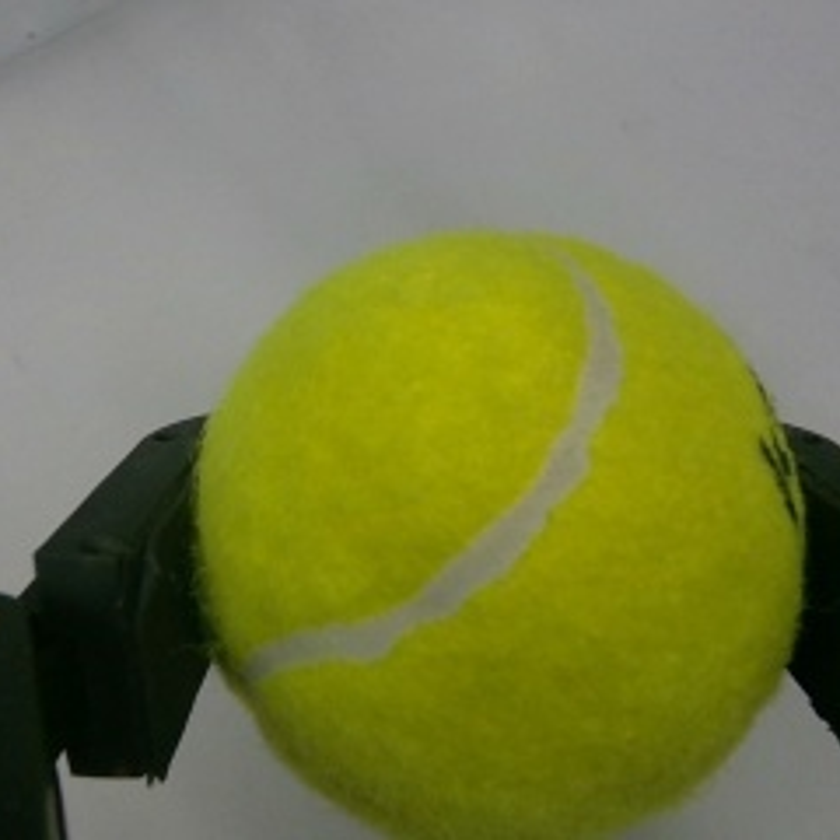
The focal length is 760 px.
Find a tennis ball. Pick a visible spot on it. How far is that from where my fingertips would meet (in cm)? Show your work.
Where the fingertips would meet: pixel (475, 463), depth ≈ 11.2 cm
Tennis ball: pixel (502, 502), depth ≈ 6.0 cm
Forward = object depth - fingertip depth = 6.0 - 11.2 = -5.2 cm
Right of the fingertips ≈ -0.2 cm
Down from the fingertips ≈ 0.0 cm
Distance = sqrt(forward^2 + right^2 + down^2) = sqrt((-5.2)^2 + (-0.2)^2 + 0.0^2) = 5.2 cm
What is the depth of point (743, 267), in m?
0.18
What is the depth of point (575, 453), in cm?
6.1
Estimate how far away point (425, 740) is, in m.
0.06
